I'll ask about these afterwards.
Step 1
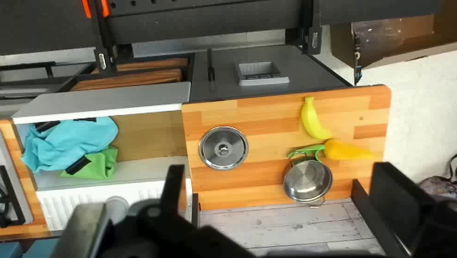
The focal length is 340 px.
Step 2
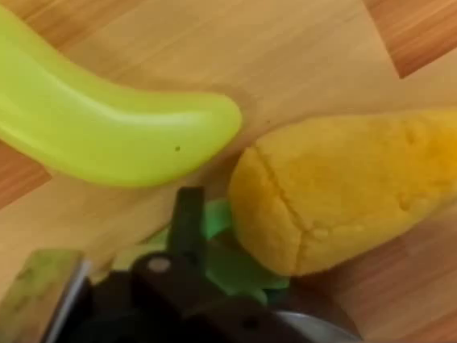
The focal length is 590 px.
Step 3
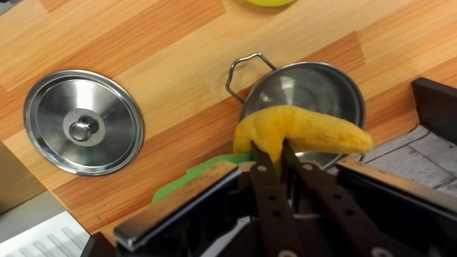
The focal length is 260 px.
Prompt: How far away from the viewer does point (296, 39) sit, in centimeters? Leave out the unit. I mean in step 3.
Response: 21.2

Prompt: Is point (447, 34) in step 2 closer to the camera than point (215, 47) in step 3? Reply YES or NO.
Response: YES

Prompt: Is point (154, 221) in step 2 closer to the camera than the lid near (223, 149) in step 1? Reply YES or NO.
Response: YES

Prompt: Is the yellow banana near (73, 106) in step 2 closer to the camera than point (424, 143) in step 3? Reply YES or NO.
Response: YES

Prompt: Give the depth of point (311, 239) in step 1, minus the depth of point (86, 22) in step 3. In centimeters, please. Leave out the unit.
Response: 44.9

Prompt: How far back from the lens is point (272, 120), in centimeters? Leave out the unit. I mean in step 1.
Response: 66.2

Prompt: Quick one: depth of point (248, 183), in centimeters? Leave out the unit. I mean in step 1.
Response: 71.8

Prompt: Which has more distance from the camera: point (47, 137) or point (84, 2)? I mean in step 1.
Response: point (47, 137)

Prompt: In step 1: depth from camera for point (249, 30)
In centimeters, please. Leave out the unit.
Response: 57.3

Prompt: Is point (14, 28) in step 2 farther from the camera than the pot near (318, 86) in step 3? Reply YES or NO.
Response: NO

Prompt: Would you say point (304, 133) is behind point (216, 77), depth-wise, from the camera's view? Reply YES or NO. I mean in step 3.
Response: NO

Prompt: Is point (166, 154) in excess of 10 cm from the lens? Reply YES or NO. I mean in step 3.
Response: YES

